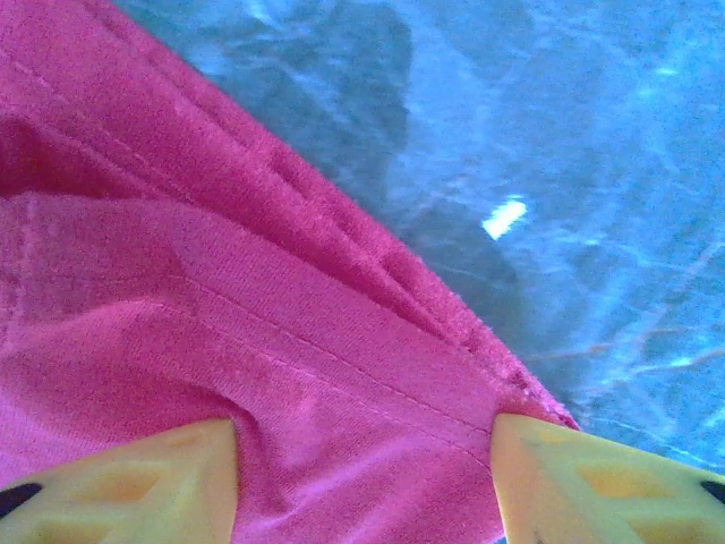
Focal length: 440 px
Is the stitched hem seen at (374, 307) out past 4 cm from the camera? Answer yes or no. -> Yes
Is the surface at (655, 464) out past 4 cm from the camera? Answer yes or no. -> Yes
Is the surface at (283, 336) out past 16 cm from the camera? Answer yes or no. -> No
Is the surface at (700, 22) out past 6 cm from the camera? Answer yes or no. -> Yes
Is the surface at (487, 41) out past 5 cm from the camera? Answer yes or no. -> Yes
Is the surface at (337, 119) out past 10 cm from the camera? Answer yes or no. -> No
